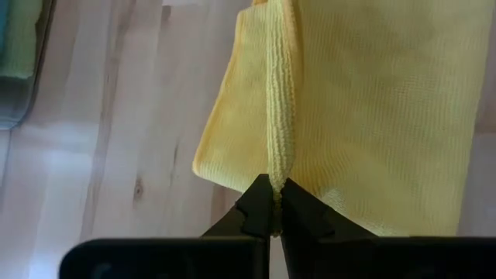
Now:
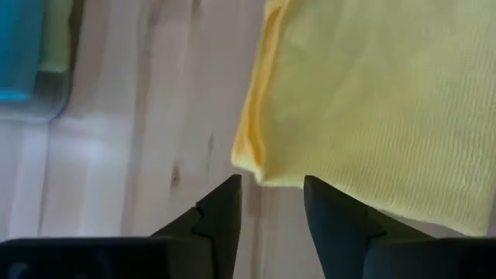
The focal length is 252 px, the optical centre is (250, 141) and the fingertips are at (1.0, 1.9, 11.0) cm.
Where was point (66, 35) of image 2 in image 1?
[33, 39]
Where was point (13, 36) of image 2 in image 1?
out of view
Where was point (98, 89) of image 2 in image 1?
[64, 97]
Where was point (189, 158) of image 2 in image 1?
[153, 170]
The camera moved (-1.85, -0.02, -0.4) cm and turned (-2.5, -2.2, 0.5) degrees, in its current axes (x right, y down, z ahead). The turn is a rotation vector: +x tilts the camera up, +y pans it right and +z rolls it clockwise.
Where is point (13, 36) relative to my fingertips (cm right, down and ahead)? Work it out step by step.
Match in image 1: out of view, so can't triangulate
Depth by eye ≈ 19.4 cm
Right of the camera ≈ -18.4 cm
Down from the camera ≈ -8.2 cm
From the fingertips = (right, down, depth) - fingertips = (-18.4, -8.2, 19.4) - (1.0, 1.9, 11.0) = (-19.4, -10.1, 8.4) cm
Is that point where the fingertips would close? no
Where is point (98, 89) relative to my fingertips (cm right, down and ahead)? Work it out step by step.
Match in image 1: (64, 97)
Lens distortion: small, but the point shifts too little to triangulate reliably
Depth by eye ≈ 23.1 cm
Right of the camera = (x - centre x) · depth / focal length = (98 - 250) · 23.1 / 252 = -13.9 cm
Down from the camera = (y - centre y) · depth / focal length = (89 - 141) · 23.1 / 252 = -4.8 cm
From the fingertips = (right, down, depth) - fingertips = (-13.9, -4.8, 23.1) - (1.0, 1.9, 11.0) = (-14.9, -6.7, 12.1) cm
Is that point where the fingertips would close? no
